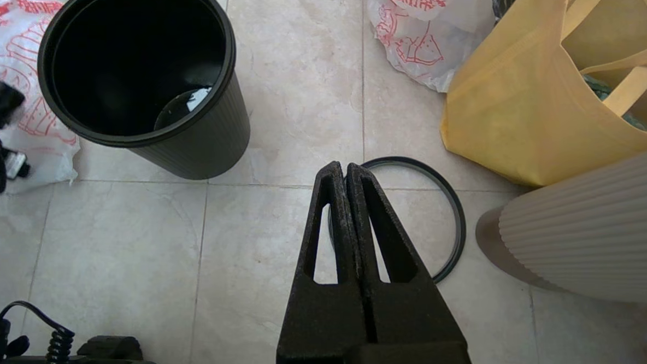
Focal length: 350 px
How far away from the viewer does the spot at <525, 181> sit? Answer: Around 592 mm.
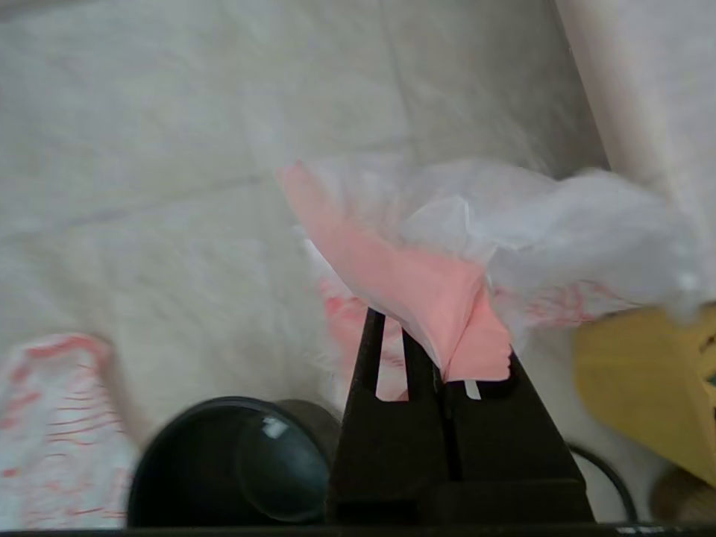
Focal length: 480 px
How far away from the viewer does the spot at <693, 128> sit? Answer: Around 432 mm.
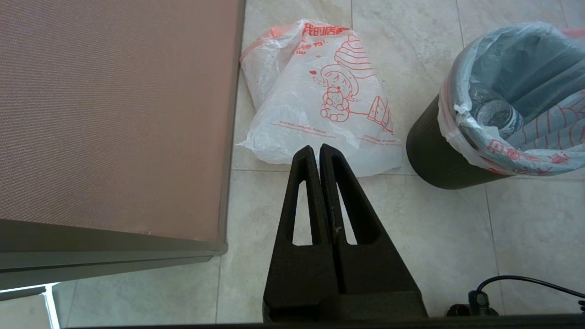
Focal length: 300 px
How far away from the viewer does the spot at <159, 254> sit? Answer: Around 326 mm.
